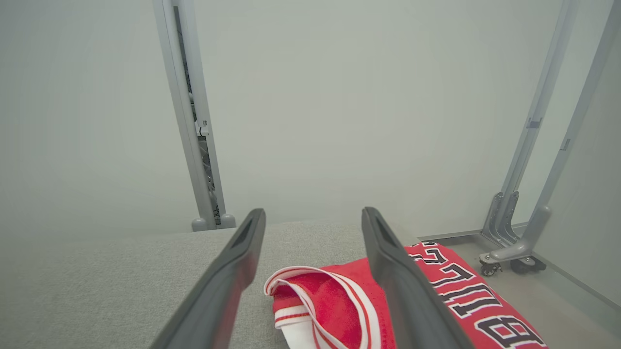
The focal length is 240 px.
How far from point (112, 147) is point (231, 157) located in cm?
27.4

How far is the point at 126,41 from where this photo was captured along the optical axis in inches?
19.37

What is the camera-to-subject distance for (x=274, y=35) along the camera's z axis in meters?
0.541

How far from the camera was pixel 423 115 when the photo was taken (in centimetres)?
67.3

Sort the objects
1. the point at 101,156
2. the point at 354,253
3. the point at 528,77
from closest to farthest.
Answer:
1. the point at 354,253
2. the point at 101,156
3. the point at 528,77

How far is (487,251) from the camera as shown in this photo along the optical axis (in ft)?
2.876

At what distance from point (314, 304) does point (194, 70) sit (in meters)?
0.577

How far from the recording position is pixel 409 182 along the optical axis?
2.467 feet

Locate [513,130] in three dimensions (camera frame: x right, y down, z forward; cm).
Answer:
(64.1, -20.1, 73.8)

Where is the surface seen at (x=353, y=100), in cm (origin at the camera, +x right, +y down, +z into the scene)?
(11.3, -24.5, 62.7)

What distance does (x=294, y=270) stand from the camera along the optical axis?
23.2 cm

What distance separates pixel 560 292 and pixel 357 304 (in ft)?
3.030

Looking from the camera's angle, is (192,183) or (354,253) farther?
(192,183)

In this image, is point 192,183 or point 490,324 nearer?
point 490,324

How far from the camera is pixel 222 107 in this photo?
0.581 metres

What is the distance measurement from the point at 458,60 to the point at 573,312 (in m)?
0.776

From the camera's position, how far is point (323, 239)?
14.56 inches

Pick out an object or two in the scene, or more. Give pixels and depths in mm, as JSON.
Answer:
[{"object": "garment", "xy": [335, 295], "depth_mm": 202}, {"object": "floor", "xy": [558, 290], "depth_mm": 706}]
